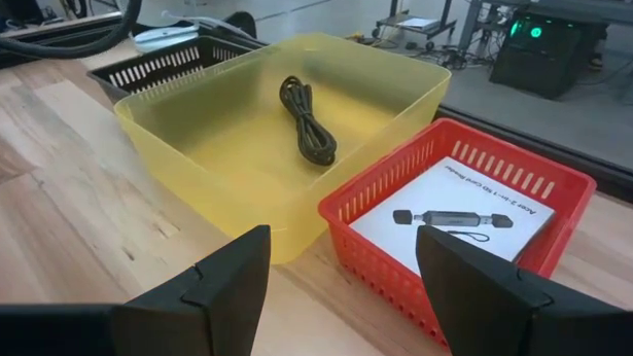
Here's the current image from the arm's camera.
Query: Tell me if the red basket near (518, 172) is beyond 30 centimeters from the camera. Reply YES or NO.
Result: NO
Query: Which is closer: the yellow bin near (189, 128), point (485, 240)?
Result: point (485, 240)
